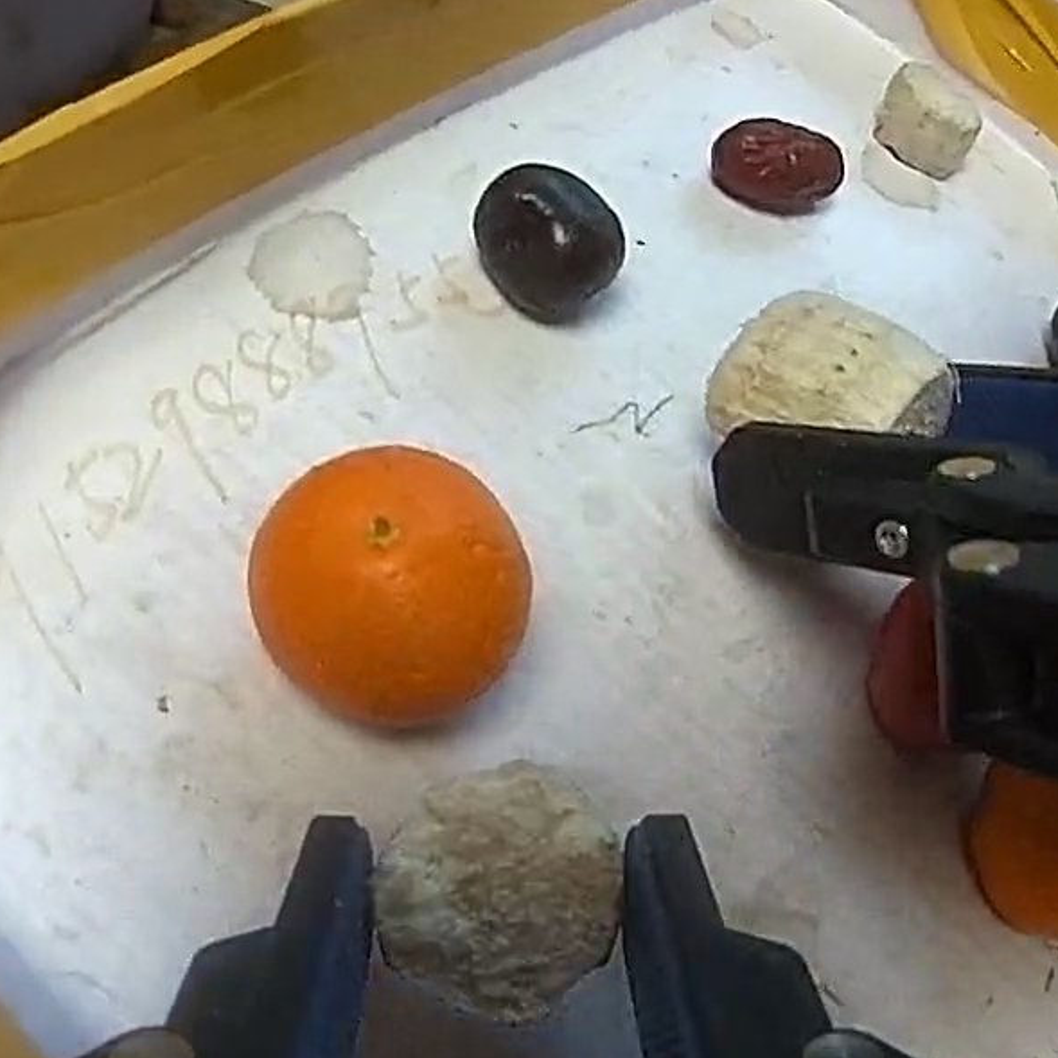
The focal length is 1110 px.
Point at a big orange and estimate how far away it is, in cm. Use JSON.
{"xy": [383, 568], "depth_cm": 12.4}
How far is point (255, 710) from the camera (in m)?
0.141
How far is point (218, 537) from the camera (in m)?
0.152
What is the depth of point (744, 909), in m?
0.144
